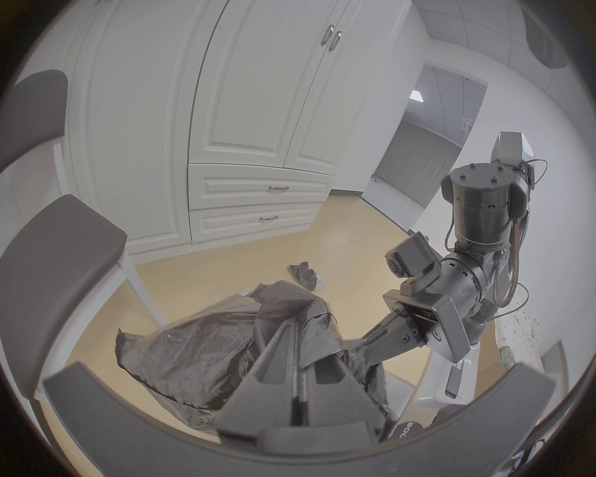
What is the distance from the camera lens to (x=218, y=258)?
2.462ft

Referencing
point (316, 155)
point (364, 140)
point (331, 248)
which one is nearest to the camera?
point (316, 155)

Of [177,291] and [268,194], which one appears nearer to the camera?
[177,291]

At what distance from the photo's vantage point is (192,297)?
558 millimetres

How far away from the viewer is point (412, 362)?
1.910 feet

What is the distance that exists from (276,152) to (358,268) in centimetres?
87.7

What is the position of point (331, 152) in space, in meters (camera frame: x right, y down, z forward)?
(0.186, -0.467, 0.801)

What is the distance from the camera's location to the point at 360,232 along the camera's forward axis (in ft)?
4.884

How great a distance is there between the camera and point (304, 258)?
0.961 m

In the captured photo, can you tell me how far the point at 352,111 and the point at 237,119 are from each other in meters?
0.587

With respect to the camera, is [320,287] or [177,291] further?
[320,287]

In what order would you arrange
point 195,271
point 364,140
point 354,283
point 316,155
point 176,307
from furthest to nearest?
point 364,140, point 354,283, point 316,155, point 195,271, point 176,307

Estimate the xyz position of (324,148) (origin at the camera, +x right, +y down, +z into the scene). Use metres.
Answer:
(0.137, -0.461, 0.755)

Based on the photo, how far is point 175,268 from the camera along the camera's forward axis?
24.28 inches

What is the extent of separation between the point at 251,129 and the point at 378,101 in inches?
72.07

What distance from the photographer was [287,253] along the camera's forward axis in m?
0.944

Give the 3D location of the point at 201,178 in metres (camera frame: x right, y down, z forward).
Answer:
(-0.345, -0.217, 0.506)

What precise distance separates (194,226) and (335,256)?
0.851m

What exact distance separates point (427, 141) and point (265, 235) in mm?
6195

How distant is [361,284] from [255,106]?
104.0cm

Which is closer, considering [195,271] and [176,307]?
[176,307]

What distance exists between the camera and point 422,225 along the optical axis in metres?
1.793

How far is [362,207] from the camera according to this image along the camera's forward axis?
2117 millimetres
